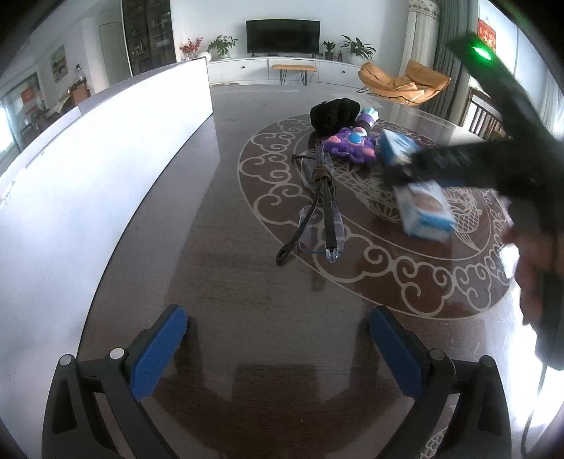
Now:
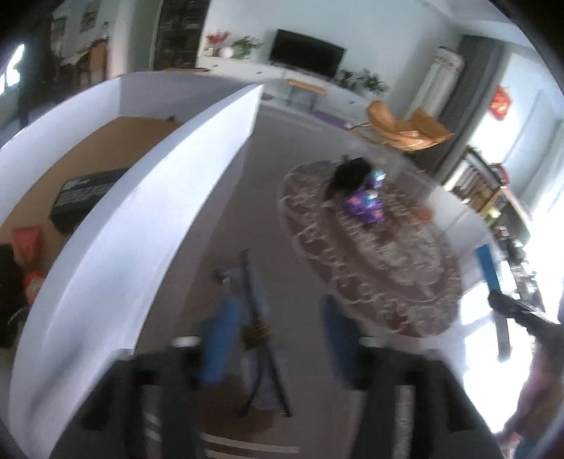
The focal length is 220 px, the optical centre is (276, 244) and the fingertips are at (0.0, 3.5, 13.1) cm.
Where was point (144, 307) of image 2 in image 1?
[78, 323]
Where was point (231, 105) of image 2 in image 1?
[146, 81]
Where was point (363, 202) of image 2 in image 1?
[349, 139]
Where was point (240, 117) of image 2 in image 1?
[185, 94]
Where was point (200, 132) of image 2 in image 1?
[95, 116]
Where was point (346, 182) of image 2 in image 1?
[323, 123]
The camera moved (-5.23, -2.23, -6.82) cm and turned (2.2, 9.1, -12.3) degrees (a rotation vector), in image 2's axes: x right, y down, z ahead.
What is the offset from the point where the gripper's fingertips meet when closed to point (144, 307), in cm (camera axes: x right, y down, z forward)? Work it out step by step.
Match in image 1: (78, 323)
Lens distortion: too large to triangulate
Depth ≈ 13.8 cm
Right of the camera ≈ -9.9 cm
Down from the camera ≈ 4.7 cm
From the fingertips = (right, down, depth) - fingertips = (-9.9, 4.7, 13.8) - (0.0, 3.5, 13.1) = (-9.9, 1.2, 0.7) cm
Between the fingers? no
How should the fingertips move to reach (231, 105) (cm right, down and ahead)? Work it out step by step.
Match in image 1: (146, 81)
Lens distortion: too large to triangulate
Depth ≈ 18.9 cm
Right of the camera ≈ -4.6 cm
Down from the camera ≈ -14.3 cm
From the fingertips = (right, down, depth) - fingertips = (-4.6, -14.3, 18.9) - (0.0, 3.5, 13.1) = (-4.6, -17.8, 5.8) cm
Between the fingers? no
